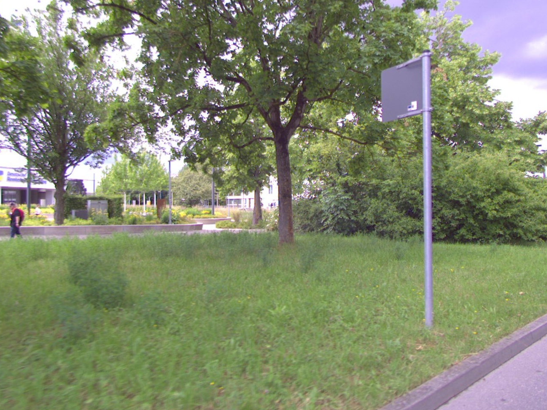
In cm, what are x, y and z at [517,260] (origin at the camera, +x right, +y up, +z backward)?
(547, -120, -989)

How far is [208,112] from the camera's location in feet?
40.7

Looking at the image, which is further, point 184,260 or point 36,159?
point 36,159

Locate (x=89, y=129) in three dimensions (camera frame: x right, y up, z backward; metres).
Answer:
(-5.26, 2.07, -11.76)

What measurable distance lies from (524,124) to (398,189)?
1036cm

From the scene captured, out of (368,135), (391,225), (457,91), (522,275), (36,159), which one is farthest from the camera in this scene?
(457,91)

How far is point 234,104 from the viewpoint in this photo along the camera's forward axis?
12.0 metres

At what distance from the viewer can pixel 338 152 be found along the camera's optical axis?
19.7m

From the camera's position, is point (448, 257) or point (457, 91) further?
point (457, 91)

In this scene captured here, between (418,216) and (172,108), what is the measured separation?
10930mm

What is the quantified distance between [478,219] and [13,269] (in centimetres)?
1537

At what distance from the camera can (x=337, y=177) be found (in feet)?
65.2

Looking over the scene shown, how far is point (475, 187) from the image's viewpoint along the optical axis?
1542cm

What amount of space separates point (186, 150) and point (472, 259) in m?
9.68

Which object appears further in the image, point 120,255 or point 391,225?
point 391,225

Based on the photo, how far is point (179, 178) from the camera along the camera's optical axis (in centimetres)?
5621

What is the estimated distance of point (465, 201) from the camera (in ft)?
51.4

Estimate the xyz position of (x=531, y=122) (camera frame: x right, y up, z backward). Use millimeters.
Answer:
(13616, 4235, -23163)

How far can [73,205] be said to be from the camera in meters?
24.0

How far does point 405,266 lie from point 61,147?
18.7 metres

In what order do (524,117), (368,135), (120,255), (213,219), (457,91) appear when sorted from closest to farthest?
1. (120,255)
2. (368,135)
3. (457,91)
4. (524,117)
5. (213,219)

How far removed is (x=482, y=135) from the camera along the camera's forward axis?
21.9 m

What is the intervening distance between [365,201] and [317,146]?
357cm
